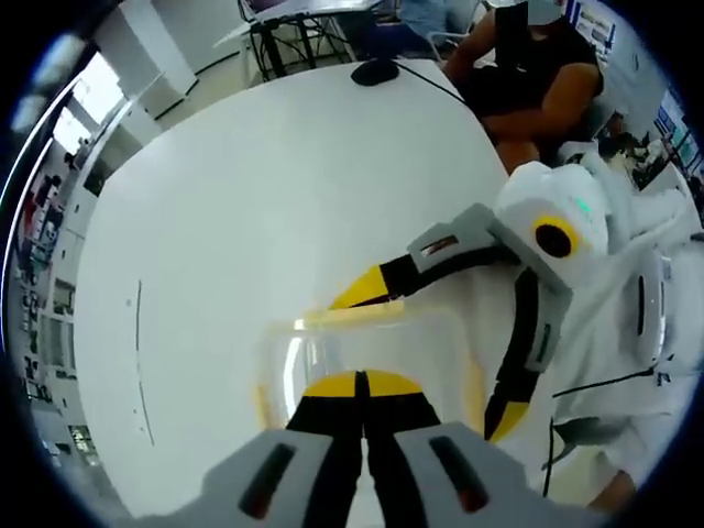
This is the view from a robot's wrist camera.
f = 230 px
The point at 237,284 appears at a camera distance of 0.223m.
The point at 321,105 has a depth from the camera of 0.299m.
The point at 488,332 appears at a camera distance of 0.179m.
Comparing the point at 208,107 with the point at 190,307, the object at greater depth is the point at 208,107.
